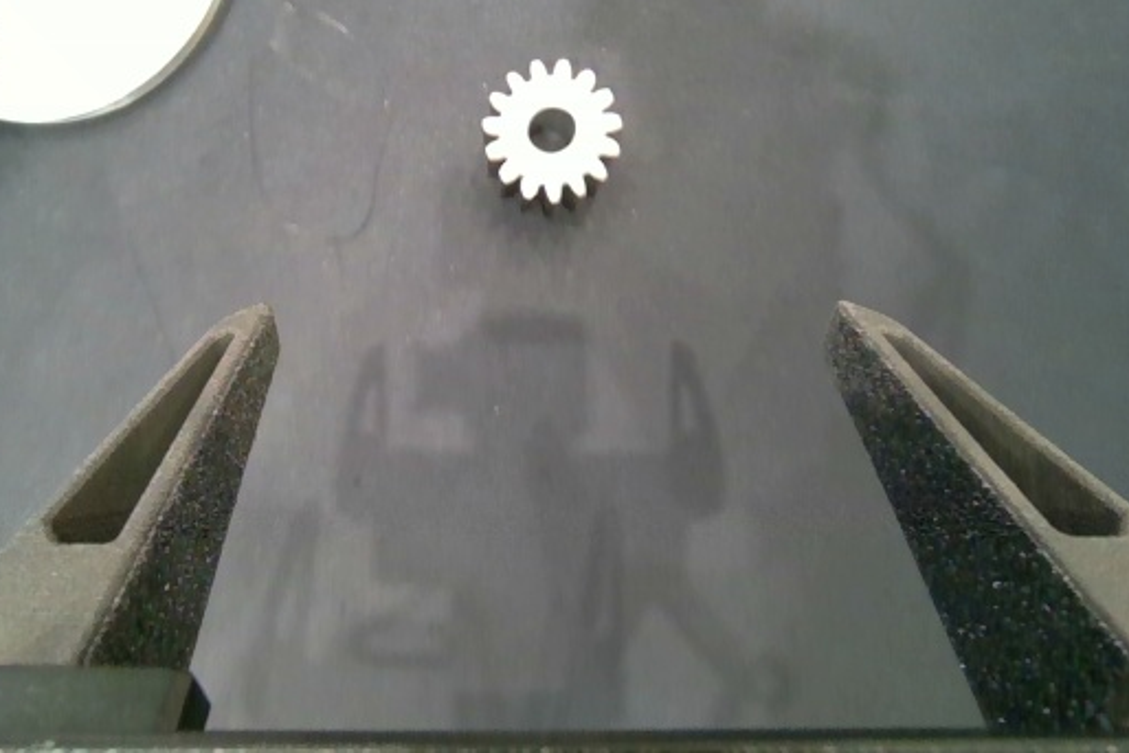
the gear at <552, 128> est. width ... 38 millimetres
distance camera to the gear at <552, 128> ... 224 millimetres
